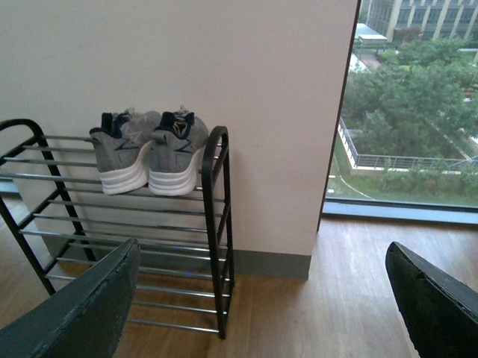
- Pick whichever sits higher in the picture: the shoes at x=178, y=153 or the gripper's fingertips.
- the shoes at x=178, y=153
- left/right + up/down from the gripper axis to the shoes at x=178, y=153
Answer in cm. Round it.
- left by 11 centimeters / down by 14 centimeters
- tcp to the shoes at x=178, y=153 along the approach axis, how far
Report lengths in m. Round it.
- 0.39 meters
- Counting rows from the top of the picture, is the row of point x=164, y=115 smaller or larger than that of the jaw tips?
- smaller
